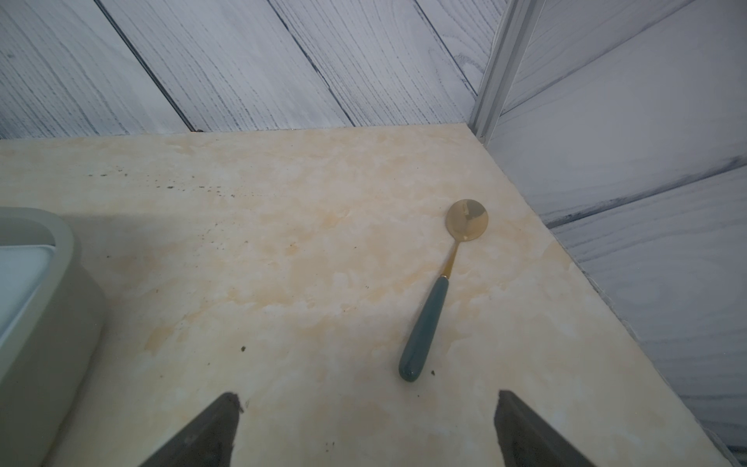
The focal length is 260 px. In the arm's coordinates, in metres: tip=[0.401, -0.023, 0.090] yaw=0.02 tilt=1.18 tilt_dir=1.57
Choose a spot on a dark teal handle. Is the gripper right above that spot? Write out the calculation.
Dark teal handle: at (421, 337)
Going straight down, the gripper lands at: (363, 434)
Offset right in the image ≈ 0.040 m
Offset up in the image ≈ 0.051 m
Image right, in the arm's axes = (cos(yaw), sin(yaw)) = (cos(0.02), sin(0.02)) = (1.000, 0.020)
Image up, in the arm's axes = (-sin(yaw), cos(yaw)) = (-0.020, 1.000)
Move = offset right × image right + offset up × image up = 0.040 × (1.000, 0.020) + 0.051 × (-0.020, 1.000) = (0.039, 0.052) m
Target = tip + move = (0.401, -0.023) + (0.039, 0.052) = (0.440, 0.029) m
Distance to move = √(0.039² + 0.052²) = 0.065 m
Lined up (within 0.02 m)? 0.065 ≥ 0.02, so no
